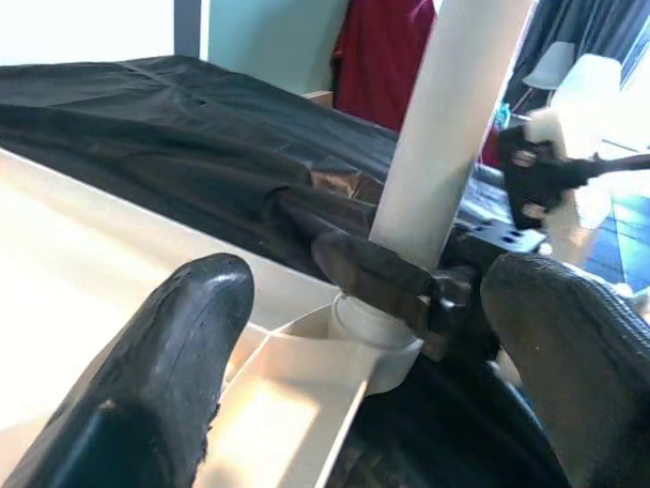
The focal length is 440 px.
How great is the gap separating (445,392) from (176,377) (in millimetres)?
205

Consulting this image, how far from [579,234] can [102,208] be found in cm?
25.4

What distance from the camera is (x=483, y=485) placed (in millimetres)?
199

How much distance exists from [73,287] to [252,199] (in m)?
0.152

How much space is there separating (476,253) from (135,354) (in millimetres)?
175

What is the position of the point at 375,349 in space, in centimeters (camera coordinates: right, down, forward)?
(2.6, 5.3, 21.6)

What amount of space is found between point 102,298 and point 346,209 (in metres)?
0.213

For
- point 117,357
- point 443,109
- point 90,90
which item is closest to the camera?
point 117,357

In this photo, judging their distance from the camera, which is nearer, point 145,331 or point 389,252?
point 145,331

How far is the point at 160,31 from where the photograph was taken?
2.474ft

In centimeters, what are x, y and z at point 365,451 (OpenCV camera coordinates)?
(1.9, 9.8, 20.2)

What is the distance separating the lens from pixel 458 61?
172 millimetres

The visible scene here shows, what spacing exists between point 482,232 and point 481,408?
0.315 ft

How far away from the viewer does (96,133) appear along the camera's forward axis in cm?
36.3

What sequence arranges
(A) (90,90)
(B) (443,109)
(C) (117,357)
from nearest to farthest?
(C) (117,357) → (B) (443,109) → (A) (90,90)

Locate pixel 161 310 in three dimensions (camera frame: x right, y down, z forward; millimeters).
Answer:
(-26, 11, 69)

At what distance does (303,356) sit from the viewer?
0.678ft

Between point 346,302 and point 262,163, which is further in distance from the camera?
point 262,163

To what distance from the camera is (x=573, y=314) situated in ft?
0.232

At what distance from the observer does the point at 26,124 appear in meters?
0.352

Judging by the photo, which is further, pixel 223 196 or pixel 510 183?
pixel 223 196

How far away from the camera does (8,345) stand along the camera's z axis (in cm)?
19.2

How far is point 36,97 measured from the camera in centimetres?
40.9
